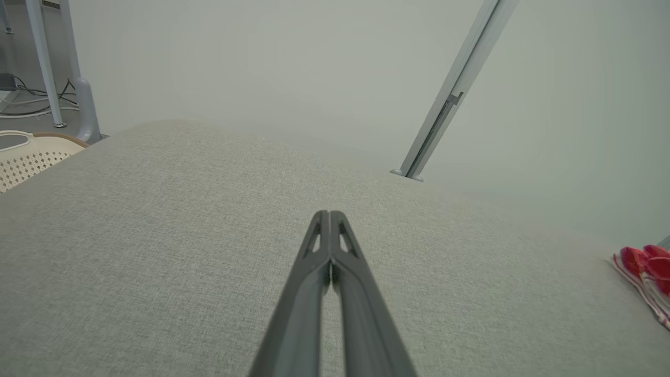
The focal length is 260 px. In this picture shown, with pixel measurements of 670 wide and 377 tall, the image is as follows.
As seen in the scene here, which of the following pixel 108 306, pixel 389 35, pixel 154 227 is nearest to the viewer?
pixel 108 306

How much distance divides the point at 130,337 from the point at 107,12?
2.803 feet

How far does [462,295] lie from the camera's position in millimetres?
262

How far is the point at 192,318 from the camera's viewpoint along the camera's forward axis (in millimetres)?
174

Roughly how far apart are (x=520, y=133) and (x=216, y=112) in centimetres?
89.6

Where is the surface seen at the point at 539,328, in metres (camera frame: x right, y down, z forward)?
(0.210, 0.135, 0.256)

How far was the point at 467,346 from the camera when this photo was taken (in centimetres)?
21.7

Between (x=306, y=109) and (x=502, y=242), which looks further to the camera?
(x=306, y=109)

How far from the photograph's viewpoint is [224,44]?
64.9 centimetres

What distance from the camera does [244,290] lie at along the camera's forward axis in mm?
201

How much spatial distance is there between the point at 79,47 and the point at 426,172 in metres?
1.068

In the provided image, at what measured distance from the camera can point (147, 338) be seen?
158mm

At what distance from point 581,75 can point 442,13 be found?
1.364 ft

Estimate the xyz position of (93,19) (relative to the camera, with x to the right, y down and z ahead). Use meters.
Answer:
(-0.631, -0.466, 0.619)

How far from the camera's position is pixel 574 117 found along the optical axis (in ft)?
2.307

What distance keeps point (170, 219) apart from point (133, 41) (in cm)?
71.2

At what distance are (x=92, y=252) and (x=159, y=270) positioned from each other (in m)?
0.055

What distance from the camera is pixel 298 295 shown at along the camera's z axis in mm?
68

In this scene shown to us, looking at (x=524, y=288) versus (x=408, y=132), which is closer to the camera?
(x=524, y=288)

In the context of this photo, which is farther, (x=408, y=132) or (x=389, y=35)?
(x=408, y=132)

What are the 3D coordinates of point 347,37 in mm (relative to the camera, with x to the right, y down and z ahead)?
(29, -403, 633)

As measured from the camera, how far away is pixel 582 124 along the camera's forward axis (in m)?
0.712

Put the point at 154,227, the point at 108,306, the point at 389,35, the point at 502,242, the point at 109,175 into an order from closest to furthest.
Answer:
the point at 108,306
the point at 154,227
the point at 109,175
the point at 502,242
the point at 389,35
